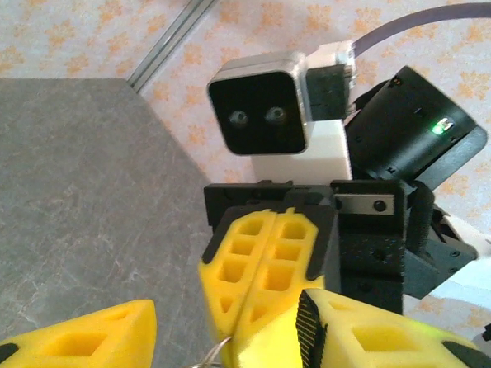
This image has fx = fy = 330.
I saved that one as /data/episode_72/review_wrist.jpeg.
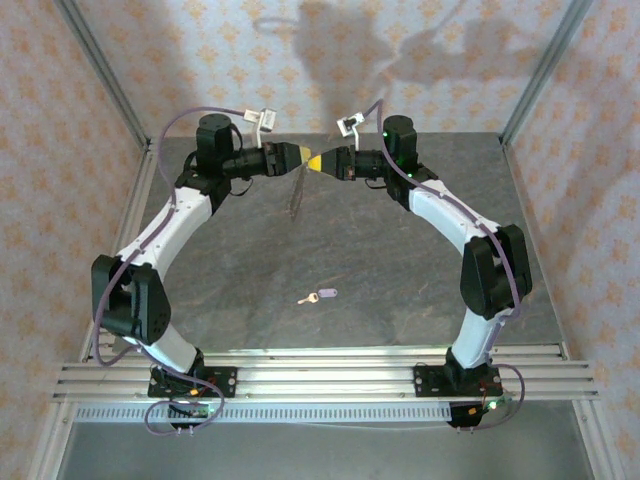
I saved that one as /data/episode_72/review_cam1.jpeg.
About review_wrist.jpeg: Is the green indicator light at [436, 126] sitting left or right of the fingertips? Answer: Right.
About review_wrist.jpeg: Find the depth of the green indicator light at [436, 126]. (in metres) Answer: Around 0.190 meters.
